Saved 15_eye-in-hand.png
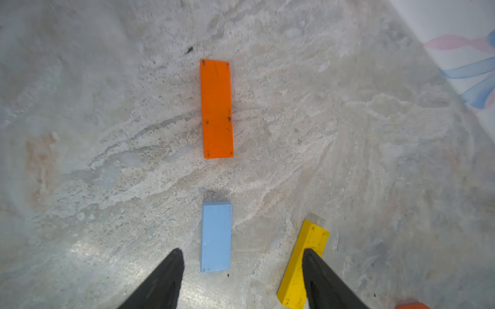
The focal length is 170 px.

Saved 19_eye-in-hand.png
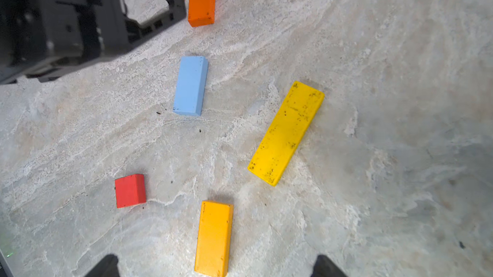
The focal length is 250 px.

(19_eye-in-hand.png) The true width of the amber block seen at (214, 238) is 3.1 cm.
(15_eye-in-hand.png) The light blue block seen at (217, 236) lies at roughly 16.8 cm from the camera.
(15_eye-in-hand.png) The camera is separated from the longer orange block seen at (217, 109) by 16.7 cm.
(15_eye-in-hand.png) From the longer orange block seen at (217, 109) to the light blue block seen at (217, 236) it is 11.6 cm.
